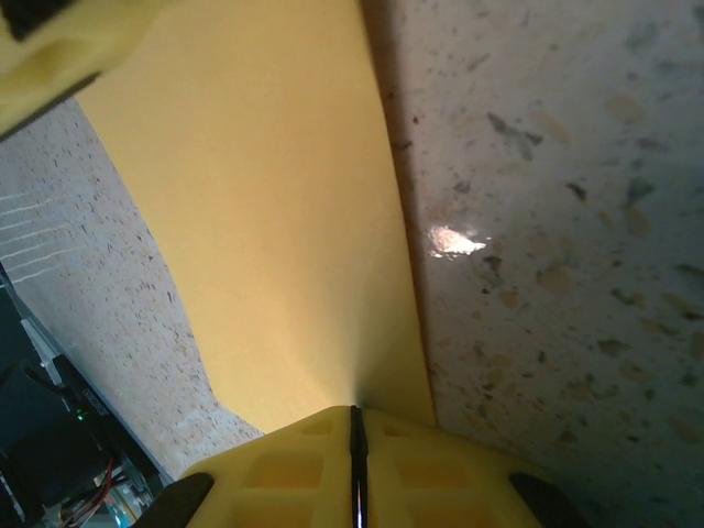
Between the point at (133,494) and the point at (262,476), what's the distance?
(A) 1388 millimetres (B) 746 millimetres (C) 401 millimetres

C

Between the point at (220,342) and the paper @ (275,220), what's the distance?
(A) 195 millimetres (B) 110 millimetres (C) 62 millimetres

C

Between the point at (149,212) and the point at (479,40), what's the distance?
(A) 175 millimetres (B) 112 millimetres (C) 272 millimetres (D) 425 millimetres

B

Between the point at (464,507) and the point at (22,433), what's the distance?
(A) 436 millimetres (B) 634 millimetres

A

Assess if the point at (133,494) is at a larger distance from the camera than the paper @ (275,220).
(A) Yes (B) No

A

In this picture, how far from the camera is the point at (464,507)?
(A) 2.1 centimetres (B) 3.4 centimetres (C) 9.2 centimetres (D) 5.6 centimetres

D

